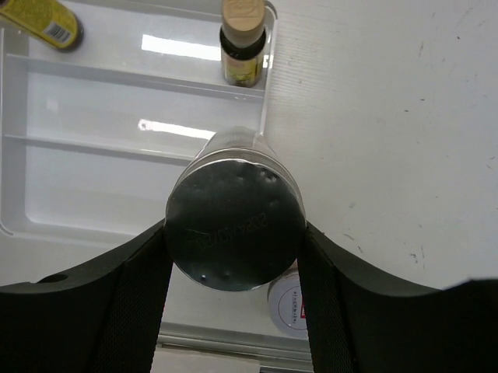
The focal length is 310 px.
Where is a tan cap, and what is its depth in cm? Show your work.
Pixel: (243, 15)
Edge pixels: (222, 23), (263, 23)
Size in the image = 263 - 222 = 41 px
True size ≈ 2.5 cm
Depth = focal length * true size / size in the image = 310 * 2.5 / 41 = 18.9 cm
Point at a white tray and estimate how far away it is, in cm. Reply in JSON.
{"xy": [104, 122], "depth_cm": 34.3}
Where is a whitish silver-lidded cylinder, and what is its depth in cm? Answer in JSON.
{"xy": [236, 223], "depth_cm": 11.7}
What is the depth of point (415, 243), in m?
0.371
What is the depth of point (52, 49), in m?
0.328
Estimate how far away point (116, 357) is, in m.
0.084
